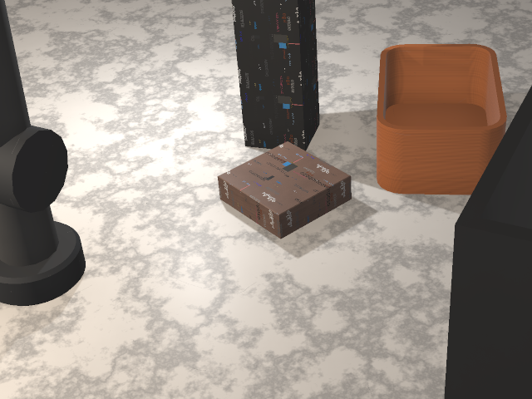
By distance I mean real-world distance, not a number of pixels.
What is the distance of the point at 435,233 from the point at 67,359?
1.258 feet

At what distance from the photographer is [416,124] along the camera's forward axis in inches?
43.72

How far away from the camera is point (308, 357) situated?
0.803 m

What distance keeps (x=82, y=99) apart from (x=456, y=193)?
0.526m

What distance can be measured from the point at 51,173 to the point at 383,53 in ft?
1.475

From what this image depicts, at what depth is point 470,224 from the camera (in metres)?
0.581

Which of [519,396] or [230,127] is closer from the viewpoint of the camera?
[519,396]

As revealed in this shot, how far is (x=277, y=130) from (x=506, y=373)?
509 mm

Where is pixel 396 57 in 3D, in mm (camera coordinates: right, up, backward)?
(158, 172, -1117)

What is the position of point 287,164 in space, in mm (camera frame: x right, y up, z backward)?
(23, 39, -1003)

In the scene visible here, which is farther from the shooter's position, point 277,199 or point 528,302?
point 277,199

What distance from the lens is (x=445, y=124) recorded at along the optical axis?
1.106 meters

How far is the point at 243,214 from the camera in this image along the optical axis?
983 millimetres

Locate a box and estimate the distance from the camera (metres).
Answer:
(284, 189), 0.964 metres

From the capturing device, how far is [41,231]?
0.869 m

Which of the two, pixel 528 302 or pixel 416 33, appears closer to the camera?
pixel 528 302

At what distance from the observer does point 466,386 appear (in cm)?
65.4

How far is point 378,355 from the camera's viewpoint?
0.798 meters
